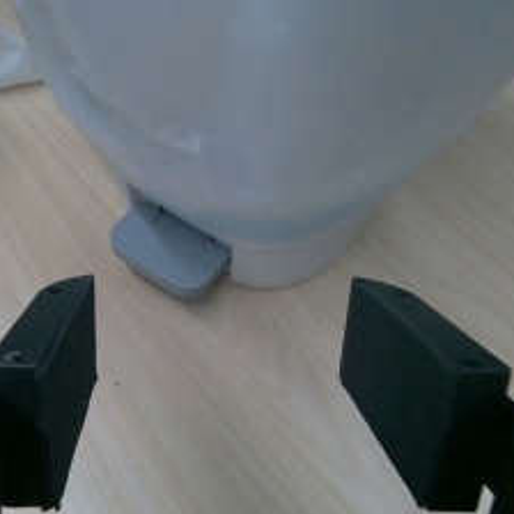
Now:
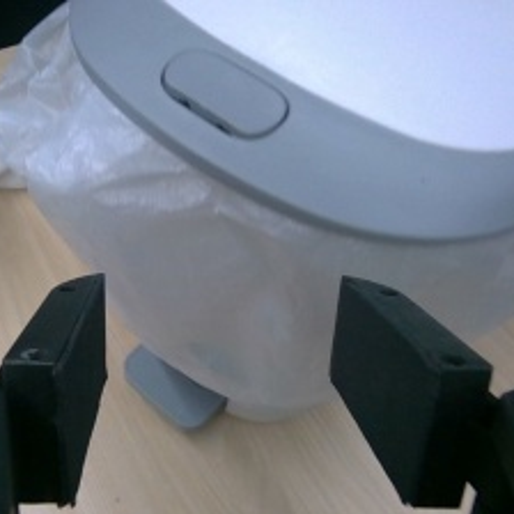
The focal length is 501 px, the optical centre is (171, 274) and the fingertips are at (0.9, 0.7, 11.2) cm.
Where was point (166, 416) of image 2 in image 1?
[163, 289]
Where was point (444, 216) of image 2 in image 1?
out of view
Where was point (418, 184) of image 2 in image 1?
out of view
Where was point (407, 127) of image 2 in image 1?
out of view
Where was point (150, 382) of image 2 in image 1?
[141, 250]
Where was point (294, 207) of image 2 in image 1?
out of view
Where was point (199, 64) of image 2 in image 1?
out of view
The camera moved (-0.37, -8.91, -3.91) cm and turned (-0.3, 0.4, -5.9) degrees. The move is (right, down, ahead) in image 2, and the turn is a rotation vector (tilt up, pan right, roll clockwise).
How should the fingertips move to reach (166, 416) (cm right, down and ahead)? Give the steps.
Same point in image 1: (163, 289)
Lens distortion: small
Without the rotation = (163, 289) rotated by (0.3, -0.4, 5.9) degrees = (158, 285)
Parallax in y = 285 - 416 = -131 px
Pixels from centre = 285 - 274 = 11 px
Depth = (focal length * move down - pixels from centre * move ahead) / parallax = (501 * (-8.91) - 11 * (-3.91)) / (-131) = (-4463.91 - (-43.01)) / (-131) = -4420.9 / (-131) = 33.7 cm
Right of the camera = (x - centre x) * depth / focal length = (166 - 171) * 33.7 / 501 = -0.3 cm
Down from the camera = (y - centre y) * depth / focal length = (416 - 274) * 33.7 / 501 = 9.6 cm
From the fingertips = (right, down, depth) - fingertips = (-0.3, 9.6, 33.7) - (0.9, 0.7, 11.2) = (-1.2, 8.9, 22.5) cm
If I closed now, would that point be between the fingertips? no
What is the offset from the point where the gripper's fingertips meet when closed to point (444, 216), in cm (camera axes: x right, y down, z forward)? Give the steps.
Same point in image 1: out of view, so can't triangulate
Depth by eye ≈ 13.2 cm
Right of the camera = (x - centre x) * depth / focal length = (444 - 171) * 13.2 / 501 = 7.2 cm
Down from the camera = (y - centre y) * depth / focal length = (216 - 274) * 13.2 / 501 = -1.5 cm
From the fingertips = (right, down, depth) - fingertips = (7.2, -1.5, 13.2) - (0.9, 0.7, 11.2) = (6.3, -2.2, 2.0) cm
If I closed now, would that point be between the fingertips? no
